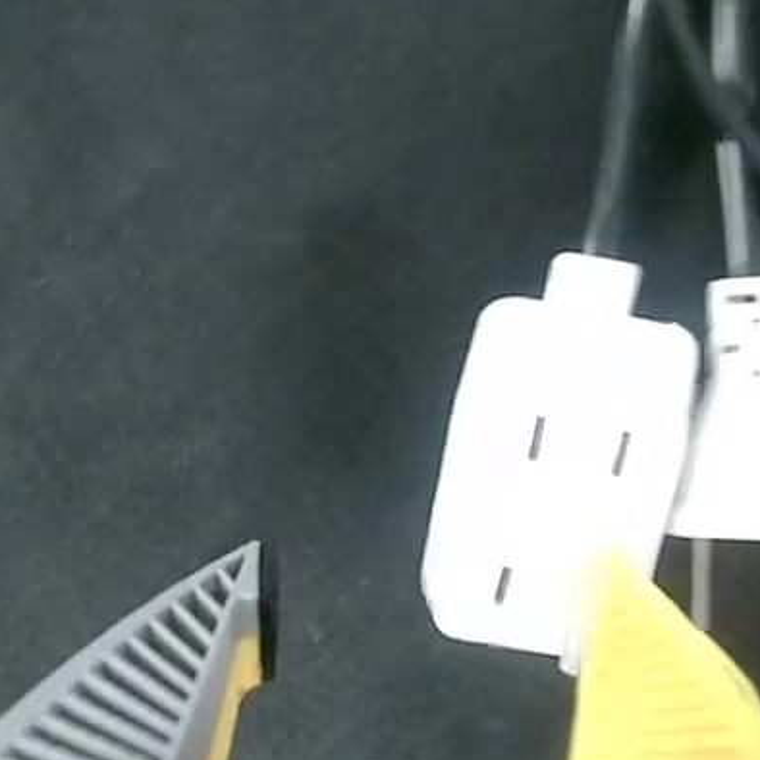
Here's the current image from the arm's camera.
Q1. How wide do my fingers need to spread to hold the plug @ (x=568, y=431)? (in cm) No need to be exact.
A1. 3

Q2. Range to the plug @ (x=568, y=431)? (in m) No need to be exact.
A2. 0.12

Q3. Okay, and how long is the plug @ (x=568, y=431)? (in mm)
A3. 53

